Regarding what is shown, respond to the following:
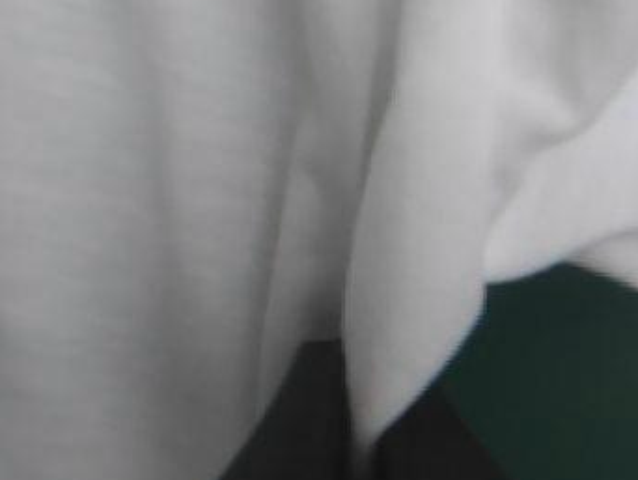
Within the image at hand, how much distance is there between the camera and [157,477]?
147 mm

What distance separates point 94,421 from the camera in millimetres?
145

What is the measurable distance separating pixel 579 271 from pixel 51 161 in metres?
0.077

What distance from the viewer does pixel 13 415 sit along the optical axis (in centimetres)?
14.6

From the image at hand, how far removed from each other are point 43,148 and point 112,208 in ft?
0.042

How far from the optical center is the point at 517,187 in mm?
121

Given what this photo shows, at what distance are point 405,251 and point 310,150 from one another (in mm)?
22

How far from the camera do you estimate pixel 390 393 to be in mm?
103

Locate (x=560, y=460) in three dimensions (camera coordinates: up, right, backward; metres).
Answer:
(-0.033, 0.037, -0.142)

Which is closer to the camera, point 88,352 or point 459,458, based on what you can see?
point 459,458

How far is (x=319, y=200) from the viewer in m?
0.125

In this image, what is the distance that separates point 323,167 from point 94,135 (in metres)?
0.034

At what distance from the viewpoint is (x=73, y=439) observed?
0.147 meters

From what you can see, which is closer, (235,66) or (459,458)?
(459,458)

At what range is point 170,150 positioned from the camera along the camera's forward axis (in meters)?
0.131

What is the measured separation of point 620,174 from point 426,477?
5.6 cm

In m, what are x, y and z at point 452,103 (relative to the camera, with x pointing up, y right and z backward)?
(0.017, 0.016, -0.111)

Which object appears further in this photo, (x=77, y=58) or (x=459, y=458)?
(x=77, y=58)

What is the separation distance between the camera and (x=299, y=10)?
0.121 metres

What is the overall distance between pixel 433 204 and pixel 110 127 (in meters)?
0.049

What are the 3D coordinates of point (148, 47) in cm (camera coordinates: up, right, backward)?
(2.7, -2.4, -12.7)
